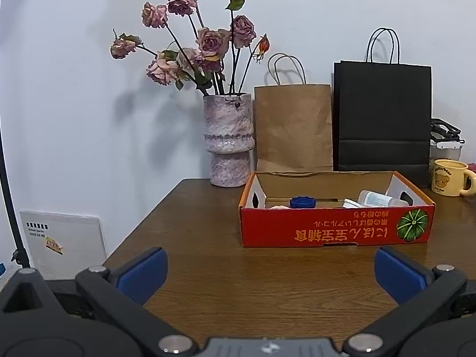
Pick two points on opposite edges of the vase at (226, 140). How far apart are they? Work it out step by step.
Actual size ≈ 12.6 cm
Edge pixels: (205, 141), (253, 139)
Apparent size = √((253 - 205)² + (141 - 139)²) = 48 px
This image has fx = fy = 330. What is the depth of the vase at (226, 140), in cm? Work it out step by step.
Depth = focal length · actual size / apparent size = 330 · 12.6 / 48 = 86.6 cm
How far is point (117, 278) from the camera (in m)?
0.098
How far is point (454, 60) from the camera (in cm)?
85.5
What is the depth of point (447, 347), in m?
0.053
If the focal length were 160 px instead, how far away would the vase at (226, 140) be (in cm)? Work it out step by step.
Depth = focal length · actual size / apparent size = 160 · 12.6 / 48 = 42.0 cm
